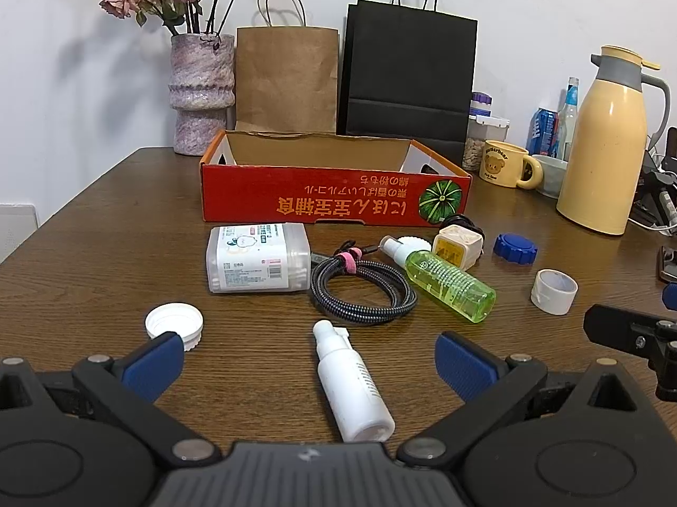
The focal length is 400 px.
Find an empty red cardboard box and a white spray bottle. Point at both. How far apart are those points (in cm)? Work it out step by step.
Empty red cardboard box: pixel (336, 196), depth ~ 45.3 cm
White spray bottle: pixel (353, 384), depth ~ 20.5 cm
Difference across the image ~ 12.7 cm
Depth difference = 45.3 - 20.5 = 24.8 cm
Distance = sqrt(difference across the image**2 + depth difference**2) = sqrt(12.7**2 + 24.8**2) = 27.9 cm
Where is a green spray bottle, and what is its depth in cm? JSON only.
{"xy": [445, 279], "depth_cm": 31.8}
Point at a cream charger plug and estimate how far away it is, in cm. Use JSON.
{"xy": [456, 244], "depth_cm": 37.7}
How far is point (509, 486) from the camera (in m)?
0.05
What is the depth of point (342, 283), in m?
0.35
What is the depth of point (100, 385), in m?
0.08
